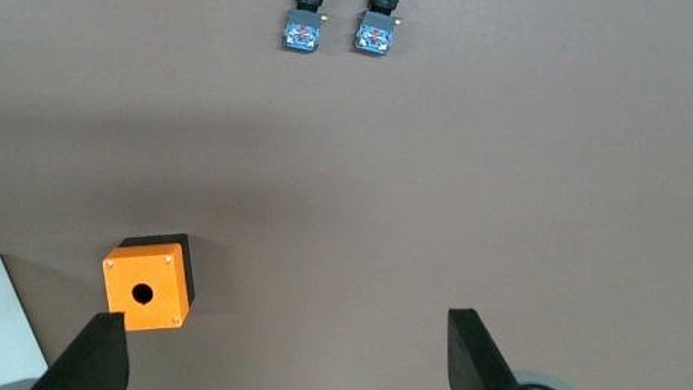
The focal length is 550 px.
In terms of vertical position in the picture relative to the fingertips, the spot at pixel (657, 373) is further down.
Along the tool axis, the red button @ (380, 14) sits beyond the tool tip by 39.8 centimetres.
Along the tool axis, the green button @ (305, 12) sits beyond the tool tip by 40.0 centimetres.
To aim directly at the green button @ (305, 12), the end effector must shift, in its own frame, up.
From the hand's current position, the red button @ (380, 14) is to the right.
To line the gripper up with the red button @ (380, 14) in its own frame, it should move 7.1 centimetres right and 12.0 centimetres up.
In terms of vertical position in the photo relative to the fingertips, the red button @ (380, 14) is further up.
